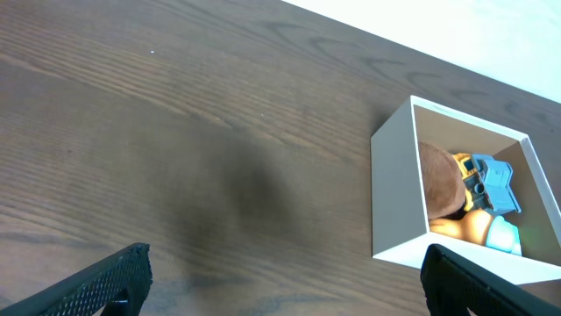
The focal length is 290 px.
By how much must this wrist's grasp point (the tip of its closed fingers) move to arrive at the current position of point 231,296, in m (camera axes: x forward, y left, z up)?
(0.190, 0.050, -0.104)

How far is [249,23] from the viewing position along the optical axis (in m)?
0.51

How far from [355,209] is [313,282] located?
111 mm

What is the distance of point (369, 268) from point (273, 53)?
1.191ft

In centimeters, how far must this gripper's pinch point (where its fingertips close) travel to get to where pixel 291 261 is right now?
23.8

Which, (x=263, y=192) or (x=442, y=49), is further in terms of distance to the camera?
(x=442, y=49)

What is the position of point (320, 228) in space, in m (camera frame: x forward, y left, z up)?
(0.348, -0.046, -0.085)

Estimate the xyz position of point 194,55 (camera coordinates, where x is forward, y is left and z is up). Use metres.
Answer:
(0.434, 0.135, 0.157)

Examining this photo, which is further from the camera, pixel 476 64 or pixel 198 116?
pixel 476 64

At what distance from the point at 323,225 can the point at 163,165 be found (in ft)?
0.67

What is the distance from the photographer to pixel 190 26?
1.525 feet

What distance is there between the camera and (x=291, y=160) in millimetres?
386

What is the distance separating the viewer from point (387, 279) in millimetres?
337

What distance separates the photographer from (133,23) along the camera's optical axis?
1.428 feet

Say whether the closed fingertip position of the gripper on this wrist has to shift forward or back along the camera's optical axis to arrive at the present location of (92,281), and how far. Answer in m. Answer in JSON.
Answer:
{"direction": "back", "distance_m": 0.023}

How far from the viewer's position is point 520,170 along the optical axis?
37.6 centimetres

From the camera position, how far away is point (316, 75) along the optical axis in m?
0.49

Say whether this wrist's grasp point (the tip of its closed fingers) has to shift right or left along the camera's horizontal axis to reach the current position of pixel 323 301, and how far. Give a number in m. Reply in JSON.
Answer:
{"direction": "right", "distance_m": 0.045}

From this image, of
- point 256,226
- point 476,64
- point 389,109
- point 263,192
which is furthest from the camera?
point 476,64

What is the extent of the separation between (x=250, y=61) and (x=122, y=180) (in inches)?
10.49

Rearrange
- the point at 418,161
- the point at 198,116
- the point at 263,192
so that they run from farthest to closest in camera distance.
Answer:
the point at 198,116
the point at 263,192
the point at 418,161

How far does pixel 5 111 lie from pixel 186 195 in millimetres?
221

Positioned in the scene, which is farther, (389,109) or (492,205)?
(389,109)

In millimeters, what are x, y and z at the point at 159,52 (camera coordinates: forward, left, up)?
(420, 181, 158)

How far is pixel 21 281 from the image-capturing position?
247 millimetres

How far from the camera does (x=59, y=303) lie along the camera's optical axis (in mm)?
62

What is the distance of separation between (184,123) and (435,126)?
34.0 cm
